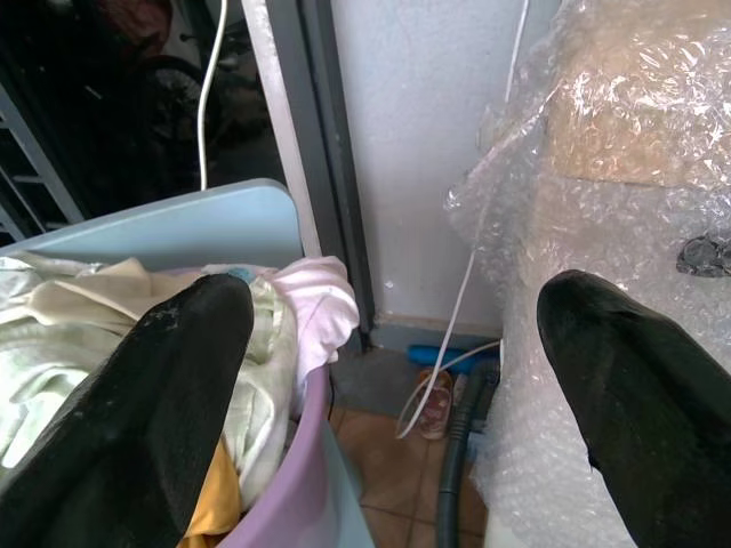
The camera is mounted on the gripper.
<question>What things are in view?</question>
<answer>There are cloths in a tub, a light blue plastic item, bubble wrap around a large object, white cords, a dark hose, a shoe, a tiled floor and two black gripper fingers.</answer>
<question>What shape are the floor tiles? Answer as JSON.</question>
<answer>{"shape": "rectangular"}</answer>
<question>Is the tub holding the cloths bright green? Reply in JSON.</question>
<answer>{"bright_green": false, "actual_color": "purple"}</answer>
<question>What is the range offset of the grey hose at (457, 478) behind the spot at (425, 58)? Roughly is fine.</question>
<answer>146 mm</answer>
